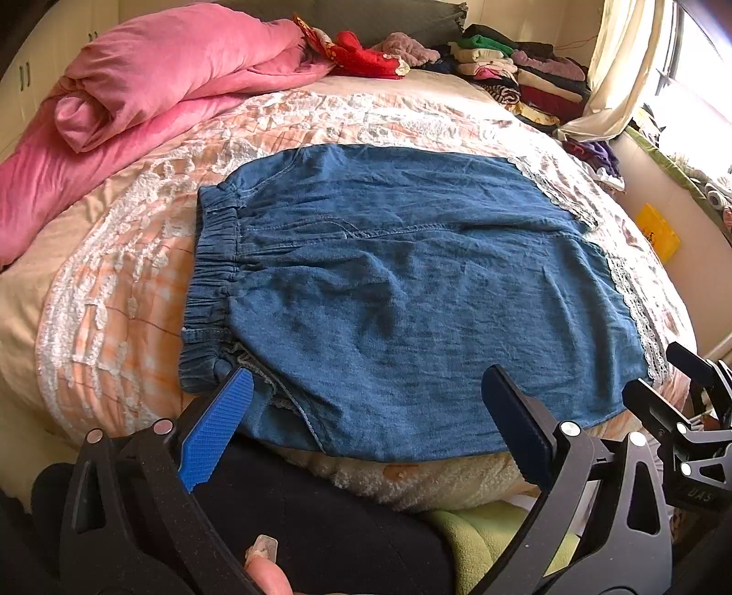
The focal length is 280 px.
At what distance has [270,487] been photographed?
0.430ft

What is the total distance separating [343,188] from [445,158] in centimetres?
16.8

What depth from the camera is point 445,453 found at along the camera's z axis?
6.27 inches

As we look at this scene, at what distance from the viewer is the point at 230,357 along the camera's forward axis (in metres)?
0.158

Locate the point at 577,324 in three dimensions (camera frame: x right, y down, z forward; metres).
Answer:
(0.201, 0.031, 0.211)

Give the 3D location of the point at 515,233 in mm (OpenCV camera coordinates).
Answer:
(161, -63, 266)

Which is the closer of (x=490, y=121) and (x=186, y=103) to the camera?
(x=186, y=103)

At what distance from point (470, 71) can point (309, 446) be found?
1939mm

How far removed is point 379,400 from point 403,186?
22.9 centimetres

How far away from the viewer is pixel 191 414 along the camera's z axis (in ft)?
0.235

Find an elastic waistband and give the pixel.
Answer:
(211,284)

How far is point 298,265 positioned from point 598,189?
2.116 ft

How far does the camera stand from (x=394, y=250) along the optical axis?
0.226 m

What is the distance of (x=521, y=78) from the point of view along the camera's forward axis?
1.164 meters

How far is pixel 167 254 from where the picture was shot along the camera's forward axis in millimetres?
210

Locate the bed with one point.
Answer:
[115, 284]

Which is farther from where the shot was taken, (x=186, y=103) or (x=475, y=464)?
(x=186, y=103)

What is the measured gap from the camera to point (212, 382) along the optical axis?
0.150m

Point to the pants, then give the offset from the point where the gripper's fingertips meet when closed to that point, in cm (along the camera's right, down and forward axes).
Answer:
(403, 293), offset (2.8, -3.4, 7.6)

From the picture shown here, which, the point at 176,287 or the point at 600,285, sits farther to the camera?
the point at 600,285
